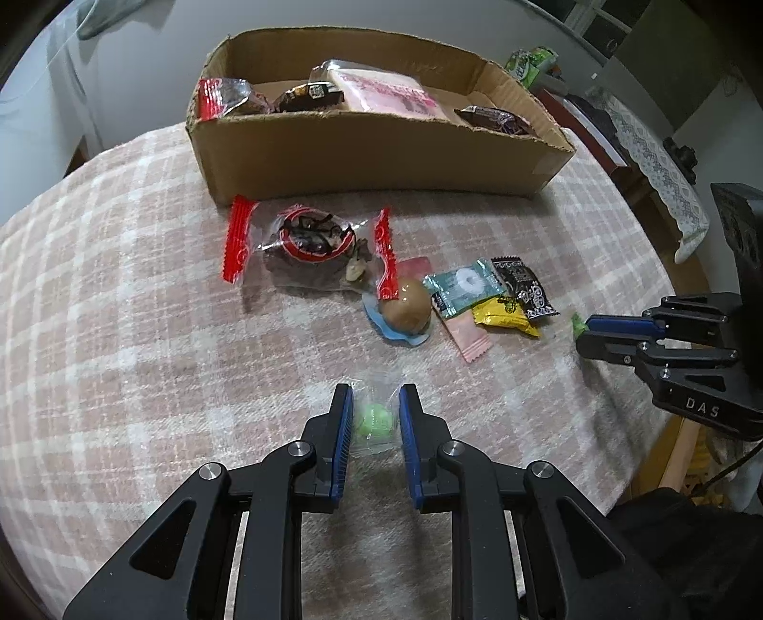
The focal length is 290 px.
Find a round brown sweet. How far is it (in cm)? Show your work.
Pixel: (406, 313)
Opposite edges: (391, 328), (424, 287)
Apparent span = √((424 − 391)² + (328 − 287)²) = 53 px
True span ≈ 2.6 cm
Depth = focal length × true span ÷ apparent span = 290 × 2.6 ÷ 53 = 14.2 cm
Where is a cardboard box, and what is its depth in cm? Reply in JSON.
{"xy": [268, 156], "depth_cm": 12.3}
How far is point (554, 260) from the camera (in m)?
0.20
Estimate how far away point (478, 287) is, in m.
0.16
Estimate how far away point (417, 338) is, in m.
0.15
